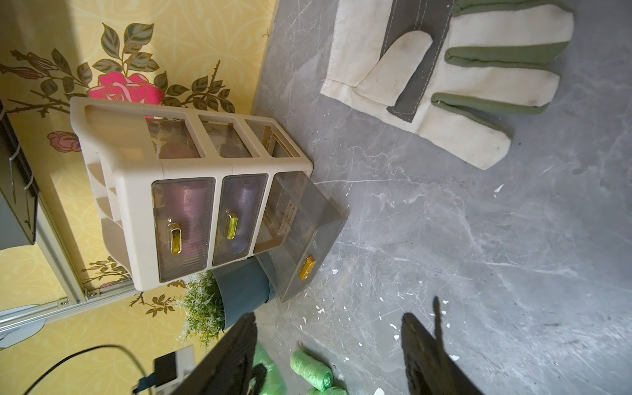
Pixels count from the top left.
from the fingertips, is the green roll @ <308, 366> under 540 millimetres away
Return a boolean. True
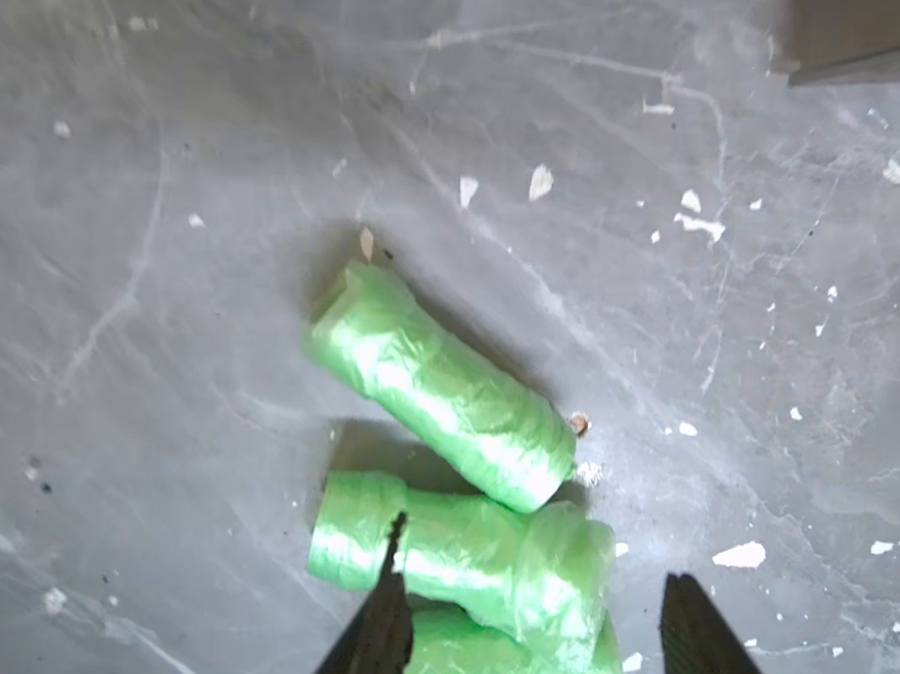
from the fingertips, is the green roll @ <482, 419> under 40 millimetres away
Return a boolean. False
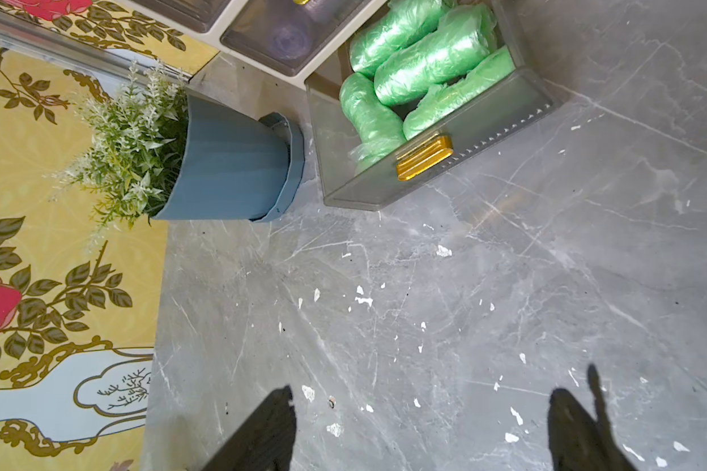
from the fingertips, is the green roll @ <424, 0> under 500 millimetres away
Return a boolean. True
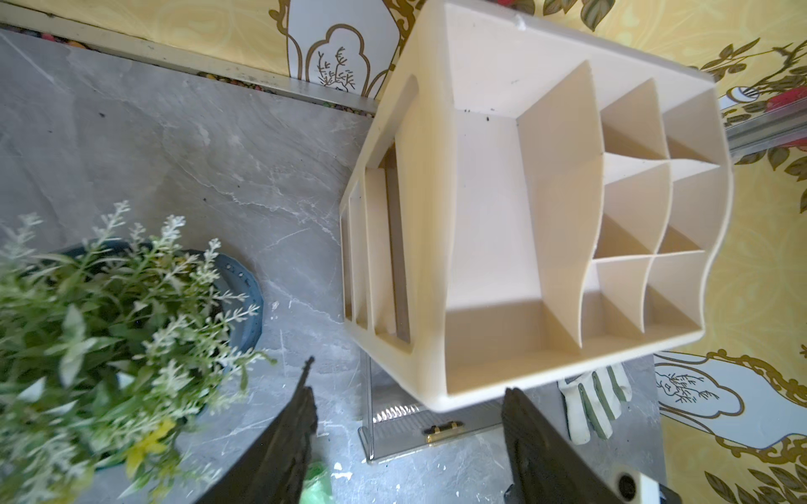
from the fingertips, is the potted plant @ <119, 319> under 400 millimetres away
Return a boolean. True
